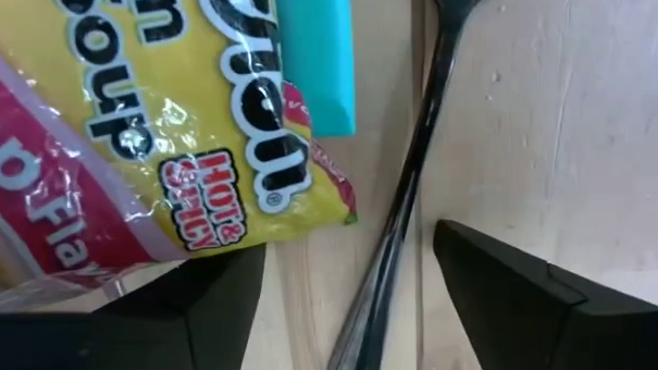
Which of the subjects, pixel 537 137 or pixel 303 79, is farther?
pixel 537 137

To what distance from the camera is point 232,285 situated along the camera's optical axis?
0.253 feet

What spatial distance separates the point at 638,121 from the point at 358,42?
0.075 m

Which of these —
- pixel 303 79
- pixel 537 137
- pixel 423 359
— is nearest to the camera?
pixel 303 79

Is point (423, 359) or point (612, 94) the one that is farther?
point (423, 359)

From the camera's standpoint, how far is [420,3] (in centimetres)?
8.0

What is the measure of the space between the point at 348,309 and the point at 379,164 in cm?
4.6

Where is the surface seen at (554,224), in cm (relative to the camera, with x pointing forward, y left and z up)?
(10.0, -6.4, -1.1)

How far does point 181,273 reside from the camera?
2.81 inches

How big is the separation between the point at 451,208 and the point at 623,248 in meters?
0.053

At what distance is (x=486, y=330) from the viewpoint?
8.3 centimetres

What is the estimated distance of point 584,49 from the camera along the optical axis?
8.5 centimetres

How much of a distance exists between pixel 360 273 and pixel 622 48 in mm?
88

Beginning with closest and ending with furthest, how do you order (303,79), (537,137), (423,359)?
(303,79) < (537,137) < (423,359)

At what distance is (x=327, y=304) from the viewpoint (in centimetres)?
10.8

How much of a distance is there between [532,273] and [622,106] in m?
0.054

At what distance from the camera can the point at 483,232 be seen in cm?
10.0

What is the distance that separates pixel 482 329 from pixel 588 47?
0.238 feet

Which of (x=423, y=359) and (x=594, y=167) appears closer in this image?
(x=594, y=167)

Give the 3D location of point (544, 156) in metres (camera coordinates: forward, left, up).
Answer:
(0.094, -0.057, 0.008)

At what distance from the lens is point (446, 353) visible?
114 mm

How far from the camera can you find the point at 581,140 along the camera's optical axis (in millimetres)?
92

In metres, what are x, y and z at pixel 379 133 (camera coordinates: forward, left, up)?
(0.091, -0.013, 0.013)
